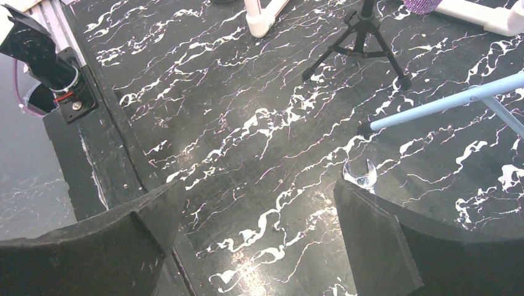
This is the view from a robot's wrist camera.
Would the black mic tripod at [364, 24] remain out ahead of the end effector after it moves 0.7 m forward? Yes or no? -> no
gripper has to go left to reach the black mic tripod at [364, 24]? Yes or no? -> no
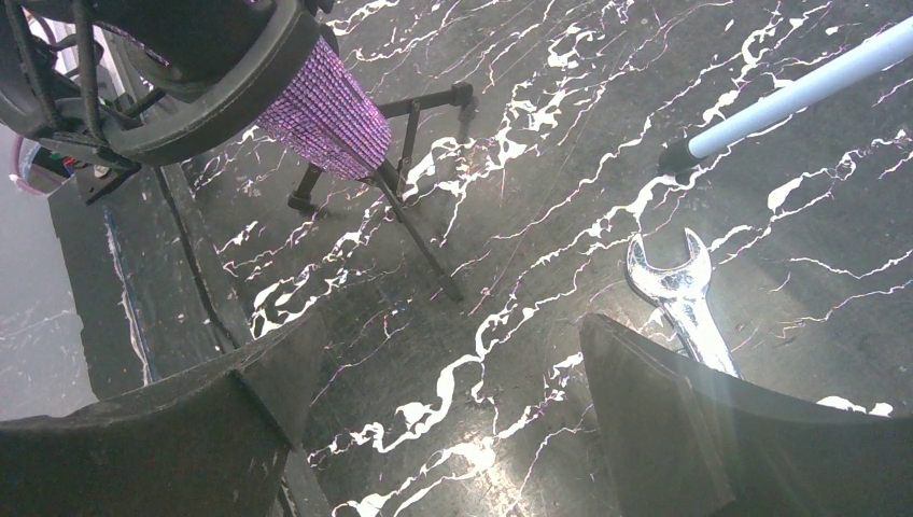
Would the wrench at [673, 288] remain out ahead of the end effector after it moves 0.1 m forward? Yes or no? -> no
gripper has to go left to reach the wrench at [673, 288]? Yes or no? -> no
